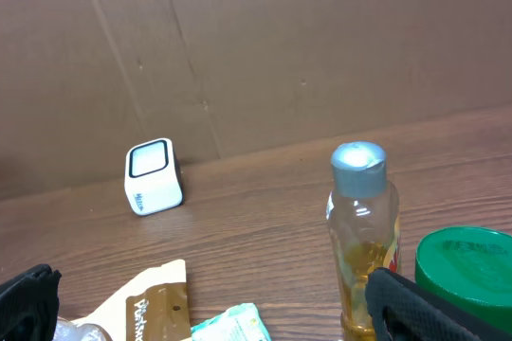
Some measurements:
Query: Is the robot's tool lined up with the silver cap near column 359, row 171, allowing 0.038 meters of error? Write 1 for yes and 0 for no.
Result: 0
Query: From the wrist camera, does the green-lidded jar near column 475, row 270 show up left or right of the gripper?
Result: Right.
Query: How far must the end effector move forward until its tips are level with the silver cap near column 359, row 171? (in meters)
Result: Around 0.088 meters.
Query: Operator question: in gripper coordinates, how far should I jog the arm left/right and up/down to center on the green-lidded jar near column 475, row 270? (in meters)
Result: 0.154 meters right, 0.061 meters down.
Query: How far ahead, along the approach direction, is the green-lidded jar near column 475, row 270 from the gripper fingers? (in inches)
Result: Around 2.8 inches.
